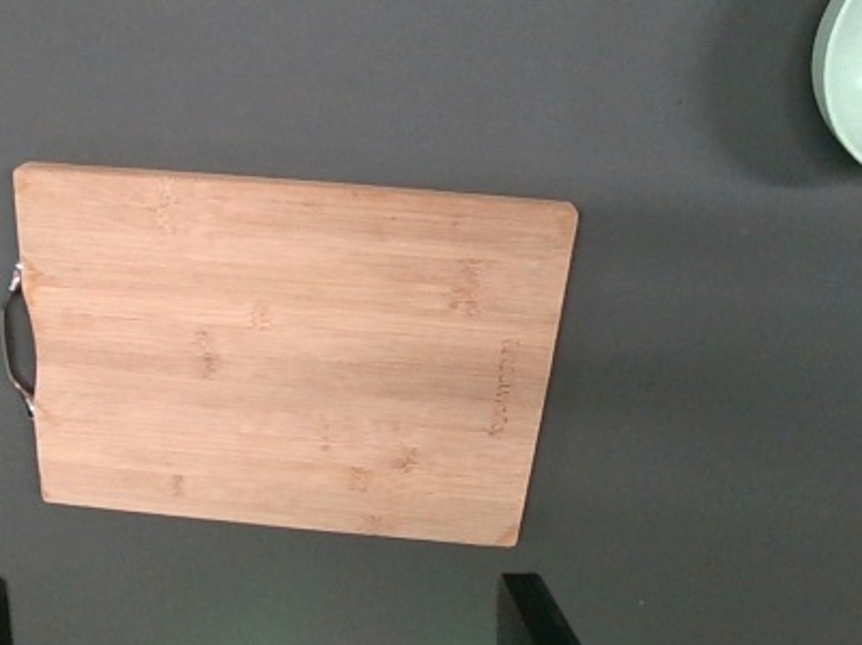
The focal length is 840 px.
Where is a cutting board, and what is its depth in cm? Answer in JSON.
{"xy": [319, 357], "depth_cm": 52.1}
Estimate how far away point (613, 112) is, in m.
0.463
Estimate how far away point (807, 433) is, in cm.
52.8
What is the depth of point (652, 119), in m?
0.463
